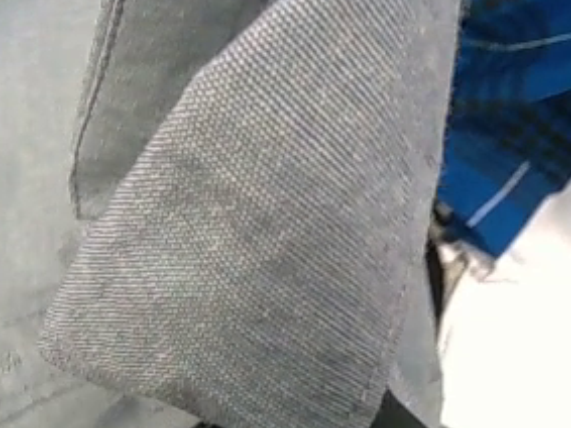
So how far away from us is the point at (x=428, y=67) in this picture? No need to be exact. 0.09 m.
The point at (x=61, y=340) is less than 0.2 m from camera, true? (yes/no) Yes.
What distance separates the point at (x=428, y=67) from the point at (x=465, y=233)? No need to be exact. 0.30 m.
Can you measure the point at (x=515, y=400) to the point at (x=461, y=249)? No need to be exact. 0.08 m.
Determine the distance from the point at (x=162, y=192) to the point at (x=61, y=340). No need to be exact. 0.02 m.
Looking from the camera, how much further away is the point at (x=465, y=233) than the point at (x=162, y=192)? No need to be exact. 0.29 m.
